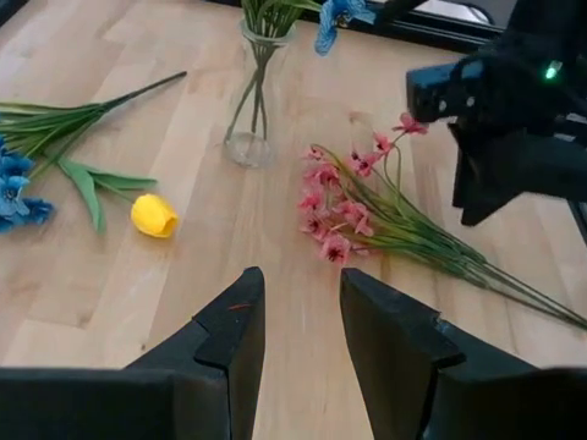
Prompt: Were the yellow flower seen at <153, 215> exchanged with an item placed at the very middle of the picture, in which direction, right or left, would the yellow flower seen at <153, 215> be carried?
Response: right

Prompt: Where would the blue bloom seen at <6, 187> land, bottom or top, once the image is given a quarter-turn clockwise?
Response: top

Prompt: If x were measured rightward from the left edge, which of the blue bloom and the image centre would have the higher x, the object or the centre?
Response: the centre

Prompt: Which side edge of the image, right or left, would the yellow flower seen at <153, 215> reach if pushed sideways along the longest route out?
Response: right

